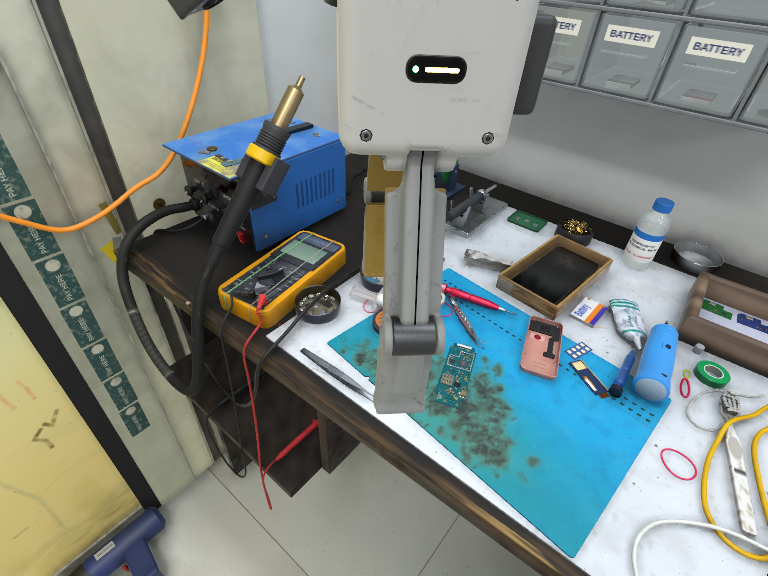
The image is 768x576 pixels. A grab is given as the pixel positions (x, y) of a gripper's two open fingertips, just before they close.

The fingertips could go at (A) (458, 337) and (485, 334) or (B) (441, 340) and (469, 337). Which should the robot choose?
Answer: A

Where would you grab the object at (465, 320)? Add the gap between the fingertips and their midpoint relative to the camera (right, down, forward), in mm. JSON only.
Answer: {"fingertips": [[446, 325], [480, 320]], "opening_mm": 48, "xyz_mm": [106, 46, 576]}

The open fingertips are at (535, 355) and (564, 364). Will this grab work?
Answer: Yes

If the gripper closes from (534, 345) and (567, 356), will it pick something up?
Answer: Yes

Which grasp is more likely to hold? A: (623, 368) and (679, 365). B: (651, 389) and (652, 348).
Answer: A

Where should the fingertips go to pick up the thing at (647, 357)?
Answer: [[628, 355], [677, 375]]

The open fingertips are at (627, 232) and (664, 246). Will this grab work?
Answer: Yes

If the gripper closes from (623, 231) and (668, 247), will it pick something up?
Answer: Yes

